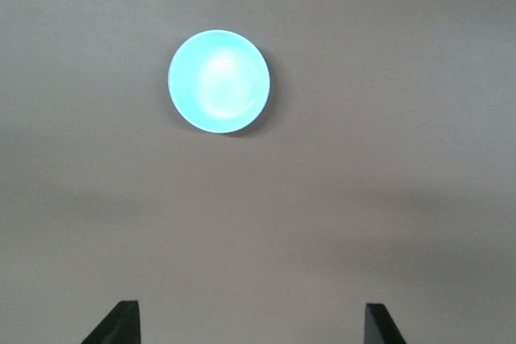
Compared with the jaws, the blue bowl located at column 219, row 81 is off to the left.
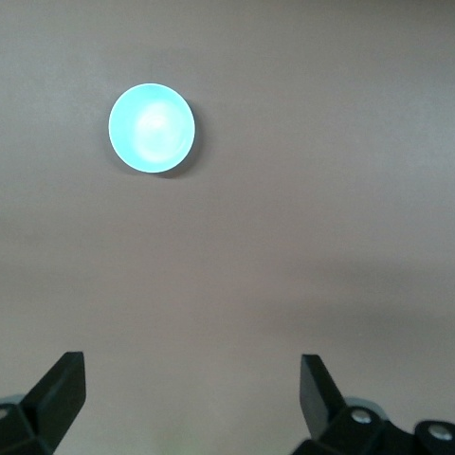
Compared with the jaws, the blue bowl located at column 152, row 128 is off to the left.
